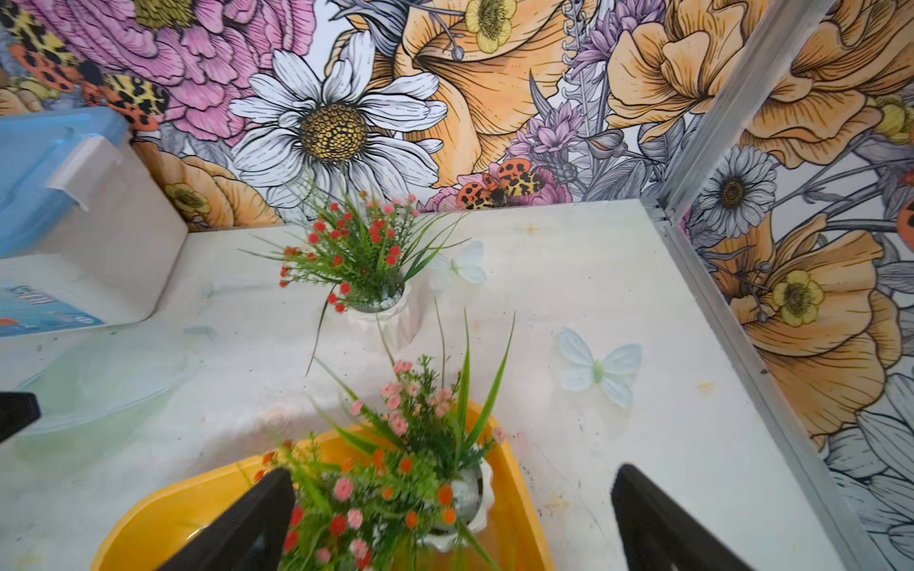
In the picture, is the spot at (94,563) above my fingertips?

No.

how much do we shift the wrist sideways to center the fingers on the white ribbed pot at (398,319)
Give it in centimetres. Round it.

The left-right offset of the white ribbed pot at (398,319) with respect to the end effector is 6 cm left.

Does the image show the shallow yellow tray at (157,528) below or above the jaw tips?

In the image, the shallow yellow tray at (157,528) is below the jaw tips.

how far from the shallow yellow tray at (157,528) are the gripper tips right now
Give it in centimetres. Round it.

Measured at the fingertips, my distance to the shallow yellow tray at (157,528) is 37 cm.

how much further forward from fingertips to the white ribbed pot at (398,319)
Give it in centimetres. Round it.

Along the tool axis, the white ribbed pot at (398,319) sits beyond the tool tip by 27 cm.

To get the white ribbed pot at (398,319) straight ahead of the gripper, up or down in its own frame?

For pointing at the white ribbed pot at (398,319), the required vertical shift in the gripper frame is down.

